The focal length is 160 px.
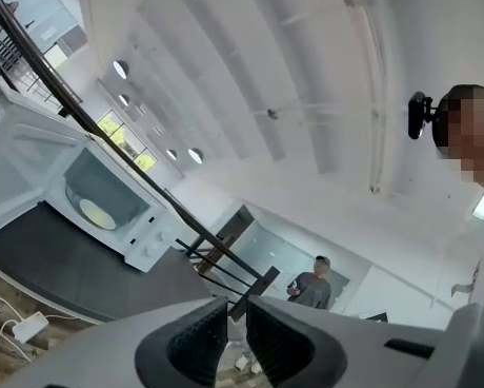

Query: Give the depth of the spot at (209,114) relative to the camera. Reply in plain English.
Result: I'd estimate 4.75 metres.
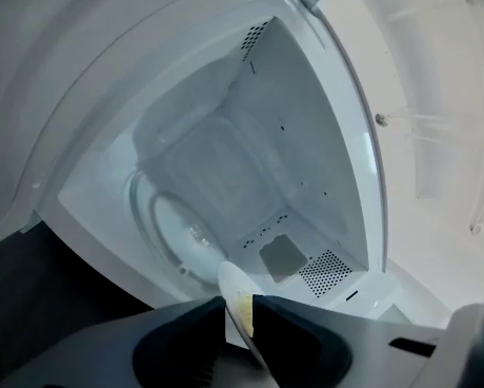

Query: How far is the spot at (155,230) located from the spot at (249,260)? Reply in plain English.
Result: Roughly 0.22 metres in a straight line.
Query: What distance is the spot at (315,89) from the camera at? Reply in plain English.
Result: Depth: 0.10 metres.
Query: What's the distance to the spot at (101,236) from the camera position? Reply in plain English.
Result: Its depth is about 0.09 metres.
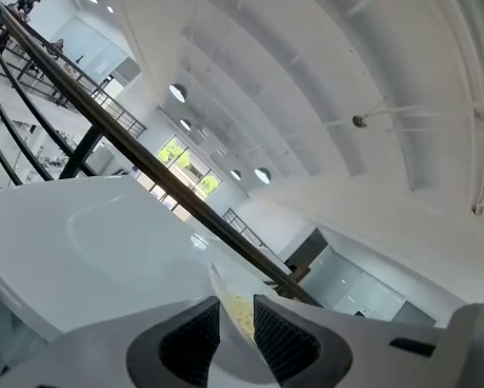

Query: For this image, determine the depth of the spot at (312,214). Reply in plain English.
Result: Roughly 3.86 metres.
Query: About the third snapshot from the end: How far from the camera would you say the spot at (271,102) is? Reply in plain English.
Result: I'd say 3.26 metres.
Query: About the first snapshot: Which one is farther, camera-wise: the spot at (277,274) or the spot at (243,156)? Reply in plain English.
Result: The spot at (243,156) is the more distant one.
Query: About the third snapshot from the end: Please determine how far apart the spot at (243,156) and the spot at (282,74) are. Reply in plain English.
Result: Somewhere around 3.02 metres.
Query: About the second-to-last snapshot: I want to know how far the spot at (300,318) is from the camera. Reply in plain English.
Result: Looks like 0.06 metres.
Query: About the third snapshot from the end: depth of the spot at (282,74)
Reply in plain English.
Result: The spot at (282,74) sits about 2.56 metres away.
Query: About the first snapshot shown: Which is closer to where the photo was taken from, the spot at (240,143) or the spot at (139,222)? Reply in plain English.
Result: The spot at (139,222) is nearer the lens.
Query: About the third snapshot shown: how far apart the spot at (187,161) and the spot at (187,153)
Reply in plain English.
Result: Roughly 0.35 metres in a straight line.
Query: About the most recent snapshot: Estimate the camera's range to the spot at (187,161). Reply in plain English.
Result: Around 7.38 metres.
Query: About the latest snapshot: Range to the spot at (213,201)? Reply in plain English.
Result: 7.68 metres from the camera.
